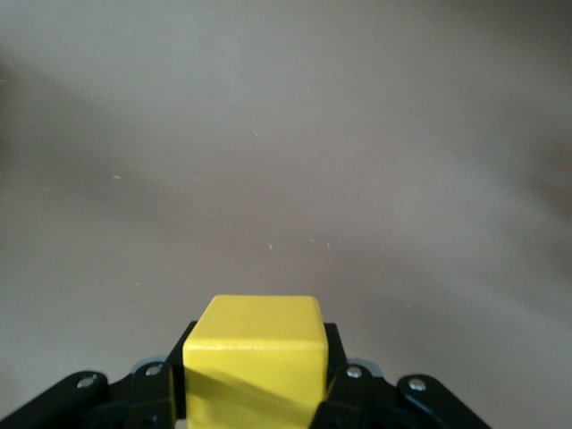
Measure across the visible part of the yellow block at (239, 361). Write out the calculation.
True size ≈ 5.1 cm
Edge pixels: (183, 361), (327, 361)
Apparent size = 327 − 183 = 144 px
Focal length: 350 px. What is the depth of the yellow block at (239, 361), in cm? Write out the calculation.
Depth = focal length × true size ÷ apparent size = 350 × 5.1 ÷ 144 = 12.4 cm
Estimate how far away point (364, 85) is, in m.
0.403
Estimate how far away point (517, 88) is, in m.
0.390
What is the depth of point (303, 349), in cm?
12.2
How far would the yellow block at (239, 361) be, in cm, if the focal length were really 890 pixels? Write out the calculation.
Depth = focal length × true size ÷ apparent size = 890 × 5.1 ÷ 144 = 31.5 cm
